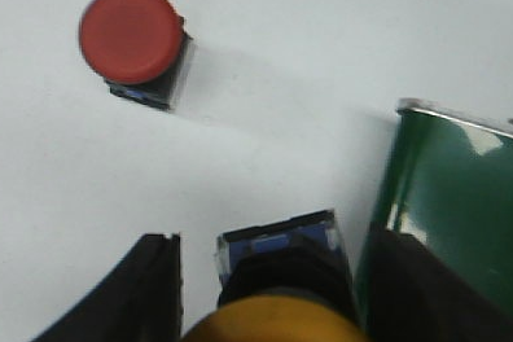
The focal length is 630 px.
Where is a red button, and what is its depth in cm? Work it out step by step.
Pixel: (130, 29)
Edges: (79, 34), (182, 34)
Apparent size = 182 - 79 = 103 px
True size ≈ 3.8 cm
Depth = focal length * true size / apparent size = 630 * 3.8 / 103 = 23.2 cm
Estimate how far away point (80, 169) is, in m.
0.309
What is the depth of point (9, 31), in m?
0.316
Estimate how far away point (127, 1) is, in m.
0.242
